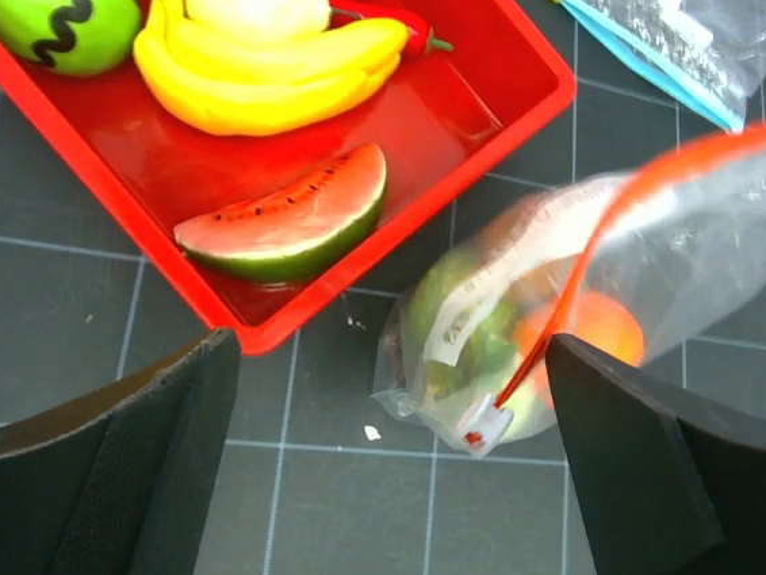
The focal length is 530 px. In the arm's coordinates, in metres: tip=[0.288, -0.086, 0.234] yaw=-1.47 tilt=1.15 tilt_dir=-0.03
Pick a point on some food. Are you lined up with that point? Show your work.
Food: at (279, 238)
Going straight down, the gripper lands at: (307, 391)
Offset right in the image: about -0.025 m
Offset up in the image: about 0.088 m
Image right, in the arm's axes = (cos(yaw), sin(yaw)) = (cos(-1.47), sin(-1.47)) = (0.101, -0.995)
Image up, in the arm's axes = (-sin(yaw), cos(yaw)) = (0.995, 0.101)
Move = offset right * image right + offset up * image up = -0.025 * (0.101, -0.995) + 0.088 * (0.995, 0.101) = (0.085, 0.034) m
Target = tip + move = (0.288, -0.086) + (0.085, 0.034) = (0.373, -0.052) m
Length of the move = sqrt(0.085^2 + 0.034^2) = 0.092 m
Lined up (within 0.02 m)? 0.092 >= 0.02, so no
